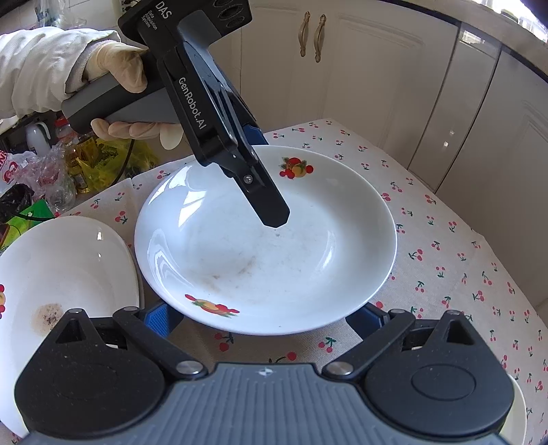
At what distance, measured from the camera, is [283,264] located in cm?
15.8

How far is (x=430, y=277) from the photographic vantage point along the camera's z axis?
7.50 inches

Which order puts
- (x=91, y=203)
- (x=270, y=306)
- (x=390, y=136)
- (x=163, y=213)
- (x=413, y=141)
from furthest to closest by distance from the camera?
1. (x=390, y=136)
2. (x=413, y=141)
3. (x=91, y=203)
4. (x=163, y=213)
5. (x=270, y=306)

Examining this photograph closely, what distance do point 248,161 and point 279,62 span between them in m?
0.742

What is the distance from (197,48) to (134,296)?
0.537 feet

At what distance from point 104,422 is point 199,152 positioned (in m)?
0.107

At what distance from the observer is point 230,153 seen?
4.39 inches

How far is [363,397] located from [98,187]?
3.881ft

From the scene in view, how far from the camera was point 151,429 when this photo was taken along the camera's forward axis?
0.113 ft

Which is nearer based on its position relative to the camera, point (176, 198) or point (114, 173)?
point (176, 198)

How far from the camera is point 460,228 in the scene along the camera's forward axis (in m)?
0.227

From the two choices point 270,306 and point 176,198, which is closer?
point 270,306

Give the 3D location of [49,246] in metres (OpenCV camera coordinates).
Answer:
(-0.192, 0.011, 0.167)

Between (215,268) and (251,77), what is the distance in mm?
914

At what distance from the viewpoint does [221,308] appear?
12.2cm

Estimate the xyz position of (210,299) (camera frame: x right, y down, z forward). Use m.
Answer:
(-0.029, 0.034, 0.131)

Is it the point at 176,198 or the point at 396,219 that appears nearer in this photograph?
the point at 176,198

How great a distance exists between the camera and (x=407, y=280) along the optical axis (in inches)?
7.44

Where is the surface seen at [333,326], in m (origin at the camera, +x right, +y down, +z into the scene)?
(0.047, 0.064, 0.166)

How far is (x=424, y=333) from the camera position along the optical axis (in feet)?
0.253

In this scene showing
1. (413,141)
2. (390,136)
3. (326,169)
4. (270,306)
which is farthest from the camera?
(390,136)

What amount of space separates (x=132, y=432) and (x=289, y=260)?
0.136m

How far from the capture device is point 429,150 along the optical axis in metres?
0.435
